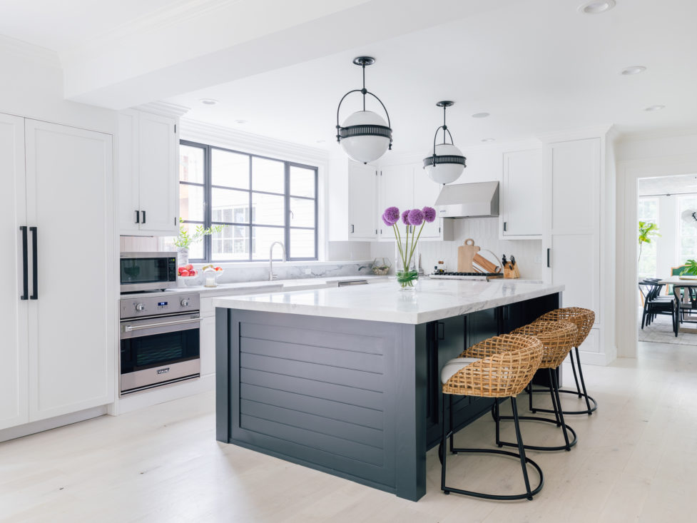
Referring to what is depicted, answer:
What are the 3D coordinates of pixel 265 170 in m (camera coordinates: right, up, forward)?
(-0.98, 1.07, 5.96)

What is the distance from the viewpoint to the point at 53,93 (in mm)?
3371

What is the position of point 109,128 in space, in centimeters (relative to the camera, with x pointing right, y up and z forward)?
(-174, 97, 369)

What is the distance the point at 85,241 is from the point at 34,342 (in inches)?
29.2

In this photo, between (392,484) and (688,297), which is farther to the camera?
(688,297)

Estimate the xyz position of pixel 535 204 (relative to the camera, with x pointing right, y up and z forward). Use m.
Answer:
(2.16, 0.66, 5.81)

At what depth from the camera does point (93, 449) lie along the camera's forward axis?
3032 millimetres

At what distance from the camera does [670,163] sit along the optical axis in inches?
214

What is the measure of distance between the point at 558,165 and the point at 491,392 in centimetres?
394

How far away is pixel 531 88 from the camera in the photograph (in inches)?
158

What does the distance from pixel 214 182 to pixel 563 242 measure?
3.83m

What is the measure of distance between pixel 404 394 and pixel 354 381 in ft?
1.02

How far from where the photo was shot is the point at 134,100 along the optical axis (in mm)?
3471

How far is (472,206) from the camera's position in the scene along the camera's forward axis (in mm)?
5930

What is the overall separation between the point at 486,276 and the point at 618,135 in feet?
7.00

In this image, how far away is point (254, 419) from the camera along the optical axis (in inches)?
117

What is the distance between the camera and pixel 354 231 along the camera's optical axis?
6660mm

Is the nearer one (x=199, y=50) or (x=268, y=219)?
(x=199, y=50)

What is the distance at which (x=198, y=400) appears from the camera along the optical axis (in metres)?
4.09

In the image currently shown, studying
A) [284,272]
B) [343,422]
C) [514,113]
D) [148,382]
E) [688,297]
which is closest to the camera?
[343,422]

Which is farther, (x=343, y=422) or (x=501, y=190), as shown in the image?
(x=501, y=190)

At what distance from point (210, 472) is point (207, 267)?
2412mm

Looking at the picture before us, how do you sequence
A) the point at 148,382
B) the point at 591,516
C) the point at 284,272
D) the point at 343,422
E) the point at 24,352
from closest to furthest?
1. the point at 591,516
2. the point at 343,422
3. the point at 24,352
4. the point at 148,382
5. the point at 284,272
